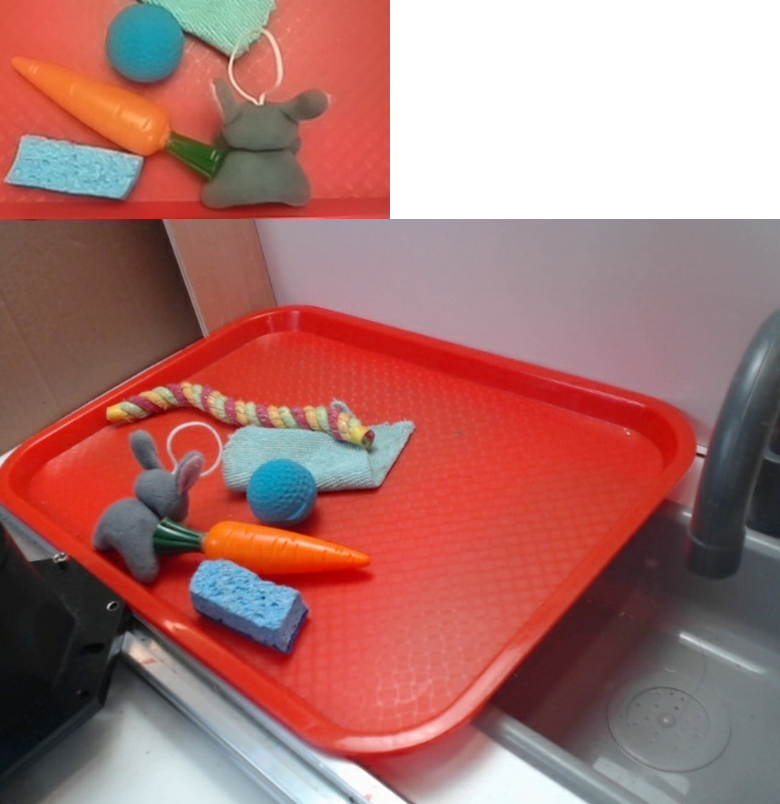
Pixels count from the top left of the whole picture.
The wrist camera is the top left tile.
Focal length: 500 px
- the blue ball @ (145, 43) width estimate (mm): 39
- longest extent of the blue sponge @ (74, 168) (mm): 68
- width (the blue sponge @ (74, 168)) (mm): 28
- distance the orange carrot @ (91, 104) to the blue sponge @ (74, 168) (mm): 35
